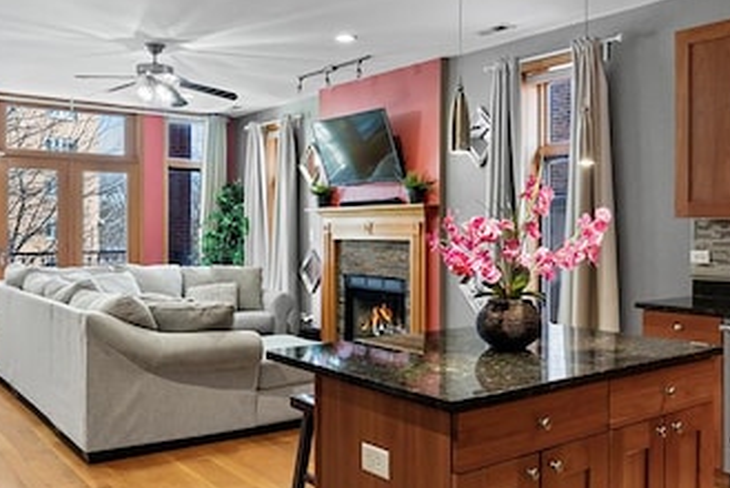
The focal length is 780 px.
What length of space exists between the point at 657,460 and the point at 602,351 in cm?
37

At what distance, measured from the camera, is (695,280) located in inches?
170

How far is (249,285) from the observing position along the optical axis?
7486 millimetres

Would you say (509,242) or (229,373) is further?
(229,373)

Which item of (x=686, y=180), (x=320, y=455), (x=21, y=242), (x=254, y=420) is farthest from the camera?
(x=21, y=242)

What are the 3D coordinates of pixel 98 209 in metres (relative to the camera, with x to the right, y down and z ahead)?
(-2.84, -0.37, 8.52)

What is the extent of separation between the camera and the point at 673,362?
2393 mm

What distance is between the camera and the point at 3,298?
6070 mm

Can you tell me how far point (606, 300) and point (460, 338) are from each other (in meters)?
2.09

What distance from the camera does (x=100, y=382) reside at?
14.0 feet

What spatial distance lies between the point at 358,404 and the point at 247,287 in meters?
5.41

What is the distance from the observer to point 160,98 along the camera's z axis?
18.8 ft

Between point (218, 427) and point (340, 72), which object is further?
point (340, 72)

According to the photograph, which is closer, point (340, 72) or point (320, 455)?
point (320, 455)

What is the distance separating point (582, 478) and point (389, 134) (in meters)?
4.59

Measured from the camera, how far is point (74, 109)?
8192mm

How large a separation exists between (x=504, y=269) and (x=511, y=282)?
53 millimetres

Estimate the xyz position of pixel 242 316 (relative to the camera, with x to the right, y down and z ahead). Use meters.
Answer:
(-1.05, 0.62, 6.82)

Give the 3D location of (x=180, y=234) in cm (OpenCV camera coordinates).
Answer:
(-211, -12, 910)

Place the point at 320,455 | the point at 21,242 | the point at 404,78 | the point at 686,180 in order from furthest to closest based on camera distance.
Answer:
the point at 21,242
the point at 404,78
the point at 686,180
the point at 320,455

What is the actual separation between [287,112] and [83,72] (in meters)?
2.19

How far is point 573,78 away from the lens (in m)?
4.79

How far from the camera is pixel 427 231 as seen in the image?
6214 millimetres
